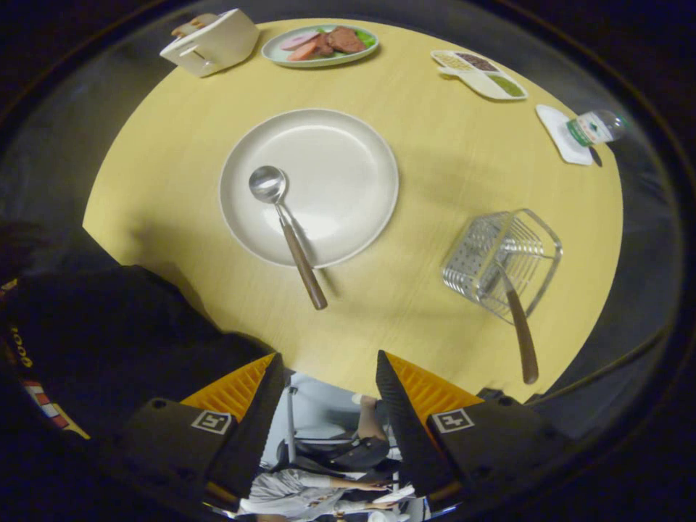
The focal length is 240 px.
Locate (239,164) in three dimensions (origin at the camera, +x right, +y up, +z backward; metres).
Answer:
(-0.134, 0.142, -0.254)

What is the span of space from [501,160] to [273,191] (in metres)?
0.314

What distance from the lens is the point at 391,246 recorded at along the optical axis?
271mm

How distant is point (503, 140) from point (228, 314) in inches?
19.23

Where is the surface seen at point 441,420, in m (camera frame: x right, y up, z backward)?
(0.035, -0.066, -0.063)

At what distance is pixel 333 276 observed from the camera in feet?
0.895

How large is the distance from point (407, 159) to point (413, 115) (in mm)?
86

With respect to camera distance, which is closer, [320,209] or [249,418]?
[249,418]

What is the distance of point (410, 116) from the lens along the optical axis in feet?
0.850

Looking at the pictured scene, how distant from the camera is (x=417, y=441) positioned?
5.9cm

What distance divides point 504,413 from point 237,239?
10.99 inches

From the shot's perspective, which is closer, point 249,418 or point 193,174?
point 249,418

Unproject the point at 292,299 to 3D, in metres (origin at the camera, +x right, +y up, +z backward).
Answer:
(-0.066, -0.052, -0.275)

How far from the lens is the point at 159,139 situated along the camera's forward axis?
266 mm

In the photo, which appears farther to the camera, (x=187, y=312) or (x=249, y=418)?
(x=187, y=312)

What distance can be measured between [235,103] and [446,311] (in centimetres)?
47.2

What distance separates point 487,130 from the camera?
0.254m

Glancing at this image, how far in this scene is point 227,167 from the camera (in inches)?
9.61

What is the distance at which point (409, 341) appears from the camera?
0.902 ft

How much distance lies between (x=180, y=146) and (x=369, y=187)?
315mm

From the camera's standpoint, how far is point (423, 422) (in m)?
0.068
